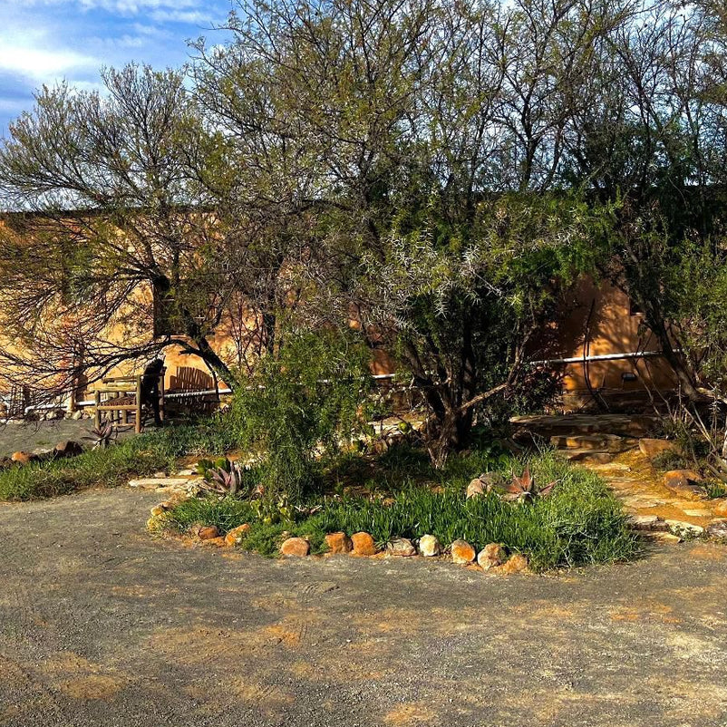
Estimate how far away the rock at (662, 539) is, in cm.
763.1
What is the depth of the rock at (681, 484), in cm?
917.2
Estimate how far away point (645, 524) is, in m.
7.812
